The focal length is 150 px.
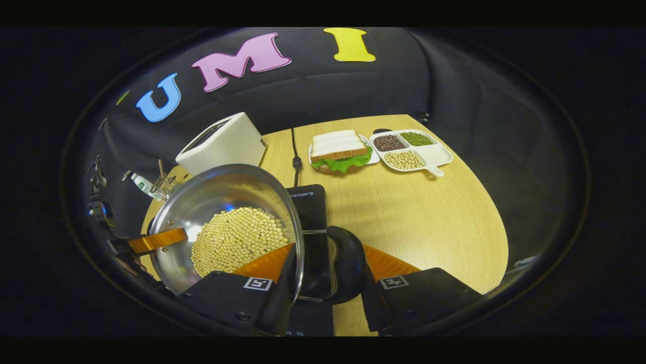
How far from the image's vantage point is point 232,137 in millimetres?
245

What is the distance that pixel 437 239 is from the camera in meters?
0.153

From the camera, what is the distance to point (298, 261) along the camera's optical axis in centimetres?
10.5

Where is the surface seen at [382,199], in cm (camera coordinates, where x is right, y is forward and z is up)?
(8.7, 21.4, -1.0)

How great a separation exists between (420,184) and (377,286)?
0.701 feet

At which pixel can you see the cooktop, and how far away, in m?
(309,202), 0.199 m

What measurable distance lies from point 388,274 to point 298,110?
0.629 m

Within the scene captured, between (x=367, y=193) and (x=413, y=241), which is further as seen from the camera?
(x=367, y=193)

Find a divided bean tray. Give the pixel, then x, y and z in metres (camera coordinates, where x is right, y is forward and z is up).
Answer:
[411,149], at (0.180, 0.259, 0.104)

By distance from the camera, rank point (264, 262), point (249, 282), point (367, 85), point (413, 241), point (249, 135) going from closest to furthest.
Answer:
point (249, 282) < point (264, 262) < point (413, 241) < point (249, 135) < point (367, 85)

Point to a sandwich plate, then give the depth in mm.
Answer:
[340,151], 245 mm

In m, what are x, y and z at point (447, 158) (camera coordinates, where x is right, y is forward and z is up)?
(0.271, 0.234, 0.088)

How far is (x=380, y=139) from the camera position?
0.302m

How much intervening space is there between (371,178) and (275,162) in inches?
8.50

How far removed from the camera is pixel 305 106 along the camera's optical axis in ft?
1.641

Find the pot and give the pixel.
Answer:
(222,197)

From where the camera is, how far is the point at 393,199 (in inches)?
8.24

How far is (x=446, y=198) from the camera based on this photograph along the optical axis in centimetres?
18.4

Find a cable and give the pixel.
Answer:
(296, 159)

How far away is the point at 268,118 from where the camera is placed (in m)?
0.517

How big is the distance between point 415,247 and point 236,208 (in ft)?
0.876

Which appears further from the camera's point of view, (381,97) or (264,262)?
(381,97)
